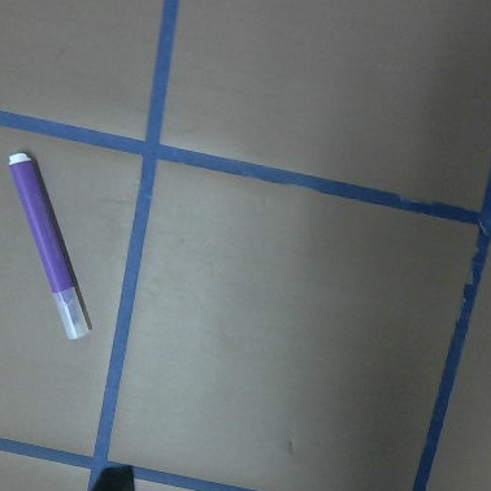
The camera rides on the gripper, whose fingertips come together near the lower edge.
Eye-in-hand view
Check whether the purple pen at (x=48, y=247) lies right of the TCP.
Nope.

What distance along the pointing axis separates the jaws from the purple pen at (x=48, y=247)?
268 mm.

